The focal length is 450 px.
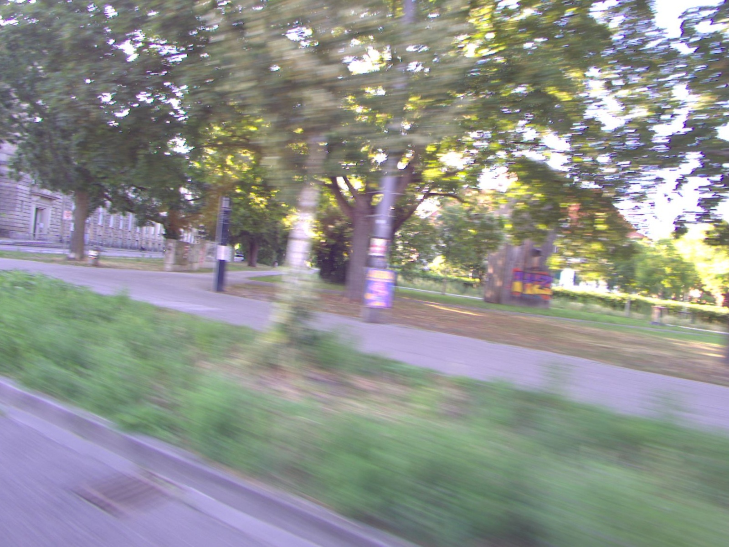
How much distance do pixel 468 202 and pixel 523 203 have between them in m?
5.13

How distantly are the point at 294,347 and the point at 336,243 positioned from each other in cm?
2321

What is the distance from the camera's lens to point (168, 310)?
897 cm

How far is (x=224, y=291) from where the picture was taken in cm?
1462

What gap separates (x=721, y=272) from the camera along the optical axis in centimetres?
5375

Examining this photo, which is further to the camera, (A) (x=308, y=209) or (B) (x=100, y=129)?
(B) (x=100, y=129)

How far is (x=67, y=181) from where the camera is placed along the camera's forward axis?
19926mm

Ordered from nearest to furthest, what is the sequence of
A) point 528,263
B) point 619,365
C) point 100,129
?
1. point 619,365
2. point 100,129
3. point 528,263

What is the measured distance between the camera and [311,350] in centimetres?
542

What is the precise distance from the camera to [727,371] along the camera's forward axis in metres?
8.19

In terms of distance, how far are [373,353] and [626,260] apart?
39.2 feet

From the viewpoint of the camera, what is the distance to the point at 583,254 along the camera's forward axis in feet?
47.7

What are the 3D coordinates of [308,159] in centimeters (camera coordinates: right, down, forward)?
(-65, -127, 530)

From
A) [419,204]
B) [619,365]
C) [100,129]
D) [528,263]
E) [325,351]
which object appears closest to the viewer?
[325,351]

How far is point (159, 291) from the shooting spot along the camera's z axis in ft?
42.9

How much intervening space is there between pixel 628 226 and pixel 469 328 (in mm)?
8067

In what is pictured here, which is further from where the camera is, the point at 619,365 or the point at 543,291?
the point at 543,291

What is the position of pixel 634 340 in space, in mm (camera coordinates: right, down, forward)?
(8333, 1975, 13500)

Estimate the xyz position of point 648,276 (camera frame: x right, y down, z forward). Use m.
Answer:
(16.91, 0.13, 26.19)

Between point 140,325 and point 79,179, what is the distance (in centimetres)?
1559

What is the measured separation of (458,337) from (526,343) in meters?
1.56

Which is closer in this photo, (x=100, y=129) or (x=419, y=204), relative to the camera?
(x=100, y=129)

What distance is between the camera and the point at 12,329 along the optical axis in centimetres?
464
